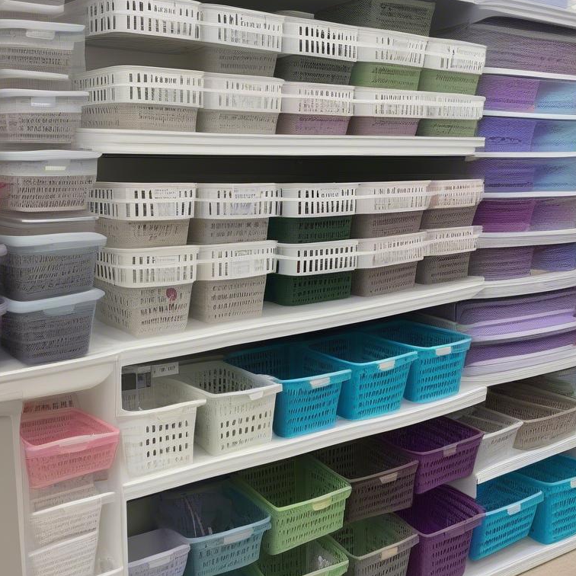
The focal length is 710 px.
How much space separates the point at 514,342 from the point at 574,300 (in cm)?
37

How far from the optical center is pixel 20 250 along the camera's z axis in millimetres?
1529

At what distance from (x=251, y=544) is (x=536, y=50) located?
194 centimetres

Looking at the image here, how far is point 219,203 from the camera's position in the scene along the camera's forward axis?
187 cm

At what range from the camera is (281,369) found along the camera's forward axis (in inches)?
96.4

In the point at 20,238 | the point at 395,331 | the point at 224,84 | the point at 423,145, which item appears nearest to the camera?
the point at 20,238

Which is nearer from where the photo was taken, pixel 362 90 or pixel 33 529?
pixel 33 529

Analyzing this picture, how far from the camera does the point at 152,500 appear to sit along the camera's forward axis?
231 centimetres

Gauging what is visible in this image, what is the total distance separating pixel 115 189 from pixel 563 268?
1.87 m

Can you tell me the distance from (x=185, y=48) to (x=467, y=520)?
176 centimetres

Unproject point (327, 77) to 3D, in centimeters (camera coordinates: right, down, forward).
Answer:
(11, -61, 207)

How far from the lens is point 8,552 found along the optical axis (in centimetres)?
150

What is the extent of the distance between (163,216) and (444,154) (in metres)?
1.02

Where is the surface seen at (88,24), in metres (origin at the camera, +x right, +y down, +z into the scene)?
(-0.48, -0.63, 1.71)

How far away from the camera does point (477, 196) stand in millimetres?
2451

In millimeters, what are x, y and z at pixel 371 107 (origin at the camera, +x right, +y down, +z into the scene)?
(246, -532, 2121)

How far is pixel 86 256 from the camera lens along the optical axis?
5.30 feet

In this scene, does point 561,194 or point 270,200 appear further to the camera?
point 561,194

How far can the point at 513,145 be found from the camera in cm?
260

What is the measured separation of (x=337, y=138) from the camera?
2.07 meters

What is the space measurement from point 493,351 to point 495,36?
1099 millimetres

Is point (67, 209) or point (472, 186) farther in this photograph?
point (472, 186)

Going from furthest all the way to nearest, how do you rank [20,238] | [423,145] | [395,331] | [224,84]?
[395,331], [423,145], [224,84], [20,238]
